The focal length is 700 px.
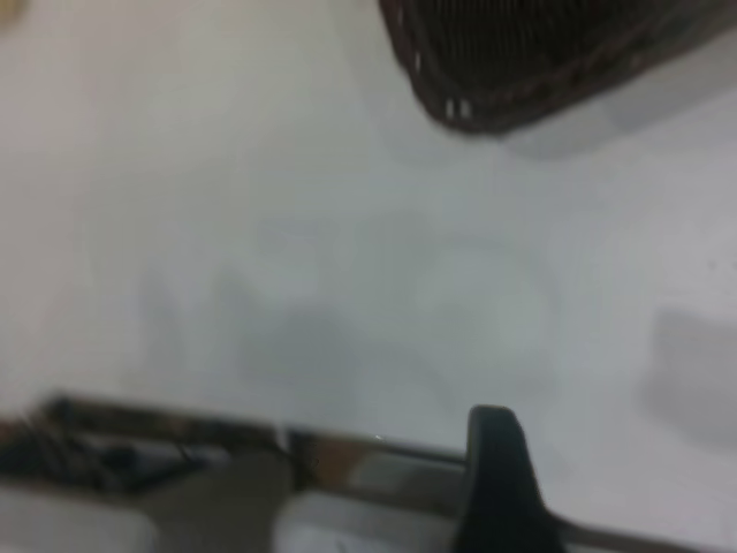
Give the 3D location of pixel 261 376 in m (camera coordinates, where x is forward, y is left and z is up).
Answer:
(0.439, 0.063, -0.059)

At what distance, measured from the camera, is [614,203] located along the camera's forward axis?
341 millimetres

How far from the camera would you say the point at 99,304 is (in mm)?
502

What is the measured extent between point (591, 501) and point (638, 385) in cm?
6.3

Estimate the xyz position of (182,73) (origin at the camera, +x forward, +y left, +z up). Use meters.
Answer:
(0.461, 0.117, 0.137)

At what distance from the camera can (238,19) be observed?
0.44 meters

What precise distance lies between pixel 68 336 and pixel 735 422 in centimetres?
43.3

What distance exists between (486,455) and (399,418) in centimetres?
29.7

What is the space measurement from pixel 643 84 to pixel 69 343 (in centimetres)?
41.6

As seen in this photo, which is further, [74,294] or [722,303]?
[74,294]

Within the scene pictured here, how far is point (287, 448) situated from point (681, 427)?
0.22 m

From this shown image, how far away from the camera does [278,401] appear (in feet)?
1.43

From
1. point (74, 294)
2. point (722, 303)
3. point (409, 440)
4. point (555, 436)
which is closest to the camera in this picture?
point (722, 303)

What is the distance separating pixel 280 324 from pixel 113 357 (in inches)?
5.67

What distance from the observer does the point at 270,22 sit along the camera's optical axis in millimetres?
429

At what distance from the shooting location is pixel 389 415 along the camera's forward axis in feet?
1.31

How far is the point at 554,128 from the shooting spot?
353 millimetres

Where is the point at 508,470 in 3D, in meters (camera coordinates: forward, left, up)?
(0.100, -0.021, -0.027)

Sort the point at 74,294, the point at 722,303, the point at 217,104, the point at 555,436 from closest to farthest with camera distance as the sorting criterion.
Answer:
1. the point at 722,303
2. the point at 555,436
3. the point at 217,104
4. the point at 74,294

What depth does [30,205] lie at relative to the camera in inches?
20.93

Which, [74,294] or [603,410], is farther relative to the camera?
[74,294]

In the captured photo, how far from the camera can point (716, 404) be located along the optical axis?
32.2cm

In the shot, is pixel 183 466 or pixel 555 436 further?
pixel 183 466
